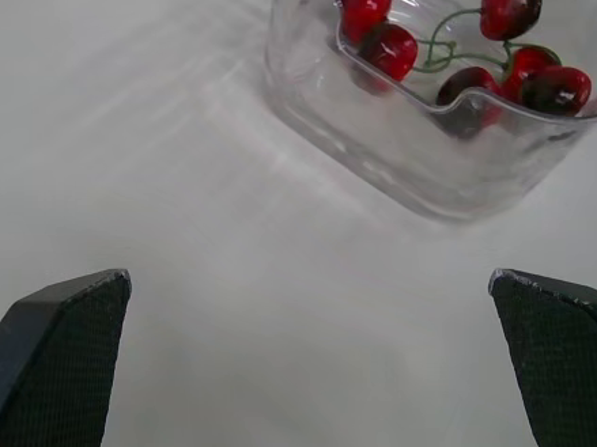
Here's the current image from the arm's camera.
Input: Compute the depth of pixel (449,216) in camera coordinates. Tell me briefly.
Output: Roughly 251 millimetres from the viewpoint.
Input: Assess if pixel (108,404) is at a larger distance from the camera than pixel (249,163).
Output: No.
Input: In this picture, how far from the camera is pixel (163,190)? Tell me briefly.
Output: Looks like 222 millimetres.
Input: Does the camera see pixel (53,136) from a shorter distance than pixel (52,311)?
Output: No.
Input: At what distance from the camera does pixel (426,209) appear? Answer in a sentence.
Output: I'd estimate 251 millimetres.
